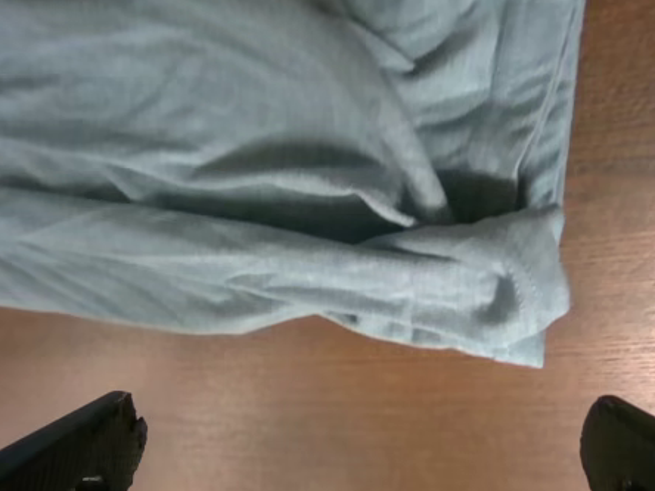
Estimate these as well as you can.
Prompt: Estimate how far from the lens the T-shirt seen at (233, 171) is.
Response: approx. 23.3 centimeters

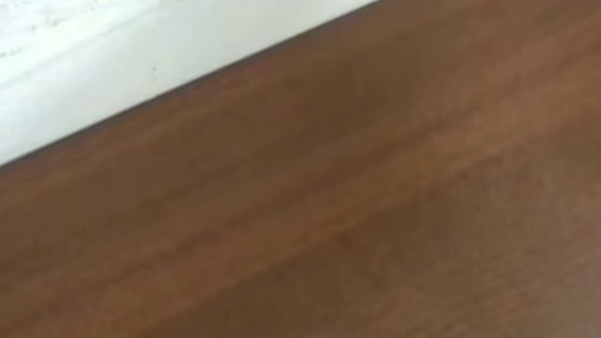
Prompt: Estimate how far from the lens the point at (516, 221) is.
Response: approx. 43.9 centimeters

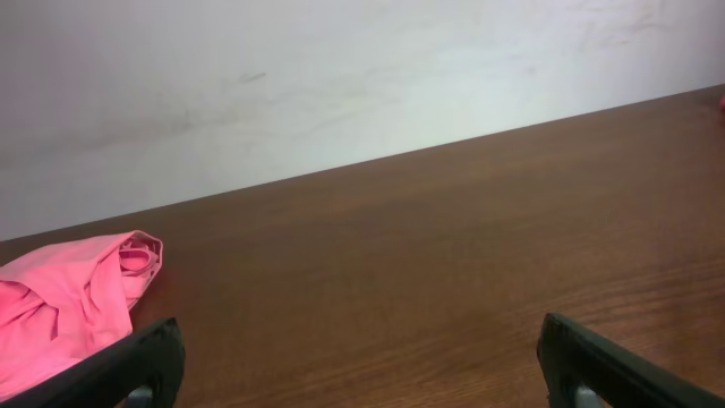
Prompt: Estimate how far from the lens the point at (364, 67) is.
Response: approx. 56.2 centimeters

